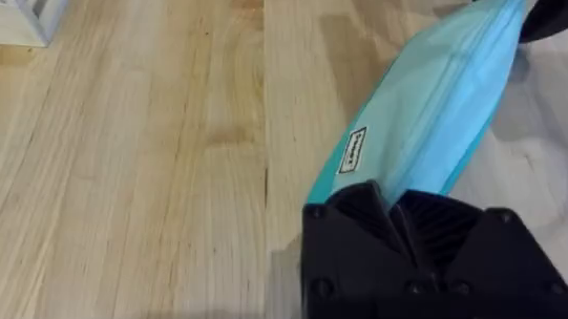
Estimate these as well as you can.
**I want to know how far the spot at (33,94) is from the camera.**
0.306 m.

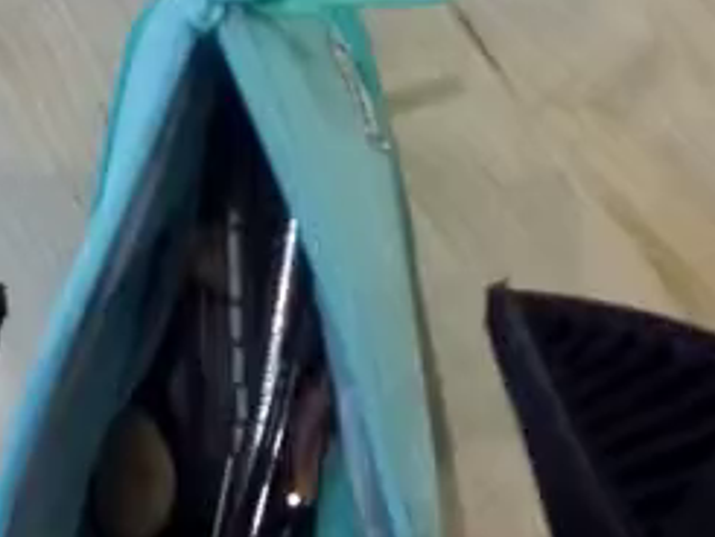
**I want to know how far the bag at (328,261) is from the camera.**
0.232 m.

